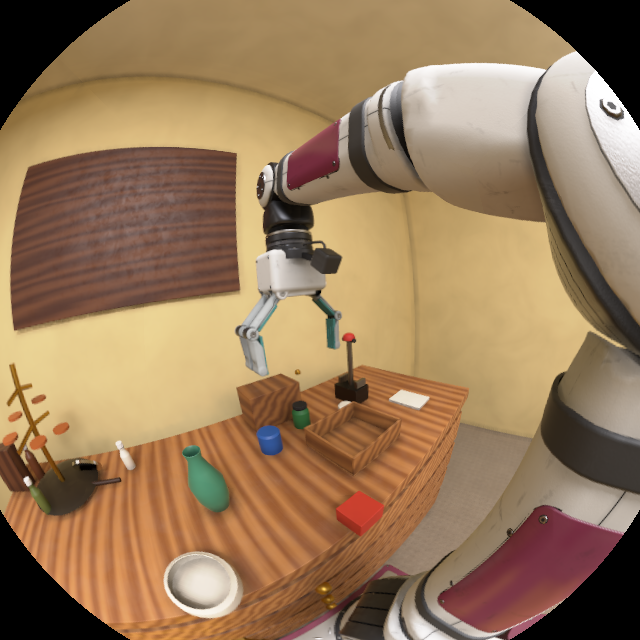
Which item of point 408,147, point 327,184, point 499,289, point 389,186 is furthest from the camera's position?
point 499,289

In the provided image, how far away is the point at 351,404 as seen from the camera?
0.735 m

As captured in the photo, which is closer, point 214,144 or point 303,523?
point 303,523

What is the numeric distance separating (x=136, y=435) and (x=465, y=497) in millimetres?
1850

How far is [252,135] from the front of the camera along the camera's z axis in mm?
860

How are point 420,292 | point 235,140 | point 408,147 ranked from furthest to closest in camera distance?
point 420,292
point 235,140
point 408,147

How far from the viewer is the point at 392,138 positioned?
0.082m

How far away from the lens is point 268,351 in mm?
1039

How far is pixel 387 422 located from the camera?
63.6cm

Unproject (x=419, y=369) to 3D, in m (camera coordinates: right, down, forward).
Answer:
(0.986, 0.490, 2.037)

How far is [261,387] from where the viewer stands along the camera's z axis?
0.759 metres

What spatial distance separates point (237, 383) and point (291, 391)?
0.319 metres

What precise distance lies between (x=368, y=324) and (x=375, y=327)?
90 millimetres

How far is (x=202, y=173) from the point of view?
729 millimetres

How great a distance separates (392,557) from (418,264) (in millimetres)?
2204

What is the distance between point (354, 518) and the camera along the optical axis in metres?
0.304

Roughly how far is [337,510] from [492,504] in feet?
4.507

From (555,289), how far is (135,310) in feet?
8.034

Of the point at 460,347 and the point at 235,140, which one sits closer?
the point at 235,140

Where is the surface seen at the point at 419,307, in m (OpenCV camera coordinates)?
(0.929, -0.117, 1.953)

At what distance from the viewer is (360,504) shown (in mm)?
338

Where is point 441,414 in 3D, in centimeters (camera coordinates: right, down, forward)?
(43.8, 34.1, 67.8)

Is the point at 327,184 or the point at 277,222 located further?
the point at 277,222
